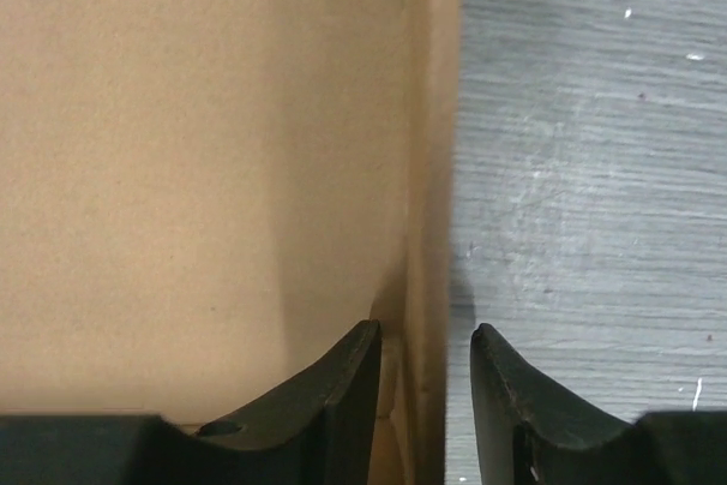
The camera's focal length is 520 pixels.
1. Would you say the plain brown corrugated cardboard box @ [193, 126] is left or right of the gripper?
left
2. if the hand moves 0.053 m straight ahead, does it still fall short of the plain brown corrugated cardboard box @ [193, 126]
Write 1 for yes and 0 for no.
0
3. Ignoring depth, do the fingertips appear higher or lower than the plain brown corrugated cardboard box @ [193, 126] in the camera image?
lower
